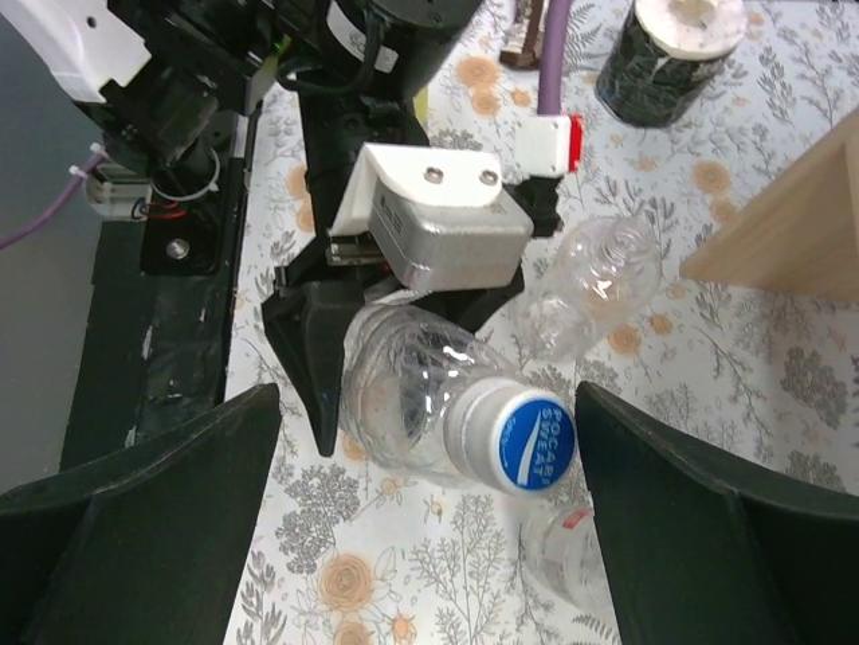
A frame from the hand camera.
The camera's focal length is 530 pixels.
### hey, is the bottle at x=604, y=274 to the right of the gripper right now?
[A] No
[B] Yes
B

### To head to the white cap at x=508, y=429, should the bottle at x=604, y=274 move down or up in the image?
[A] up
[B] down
B

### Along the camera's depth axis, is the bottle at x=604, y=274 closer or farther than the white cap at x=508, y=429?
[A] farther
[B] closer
A

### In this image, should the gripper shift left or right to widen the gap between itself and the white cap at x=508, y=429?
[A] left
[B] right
A

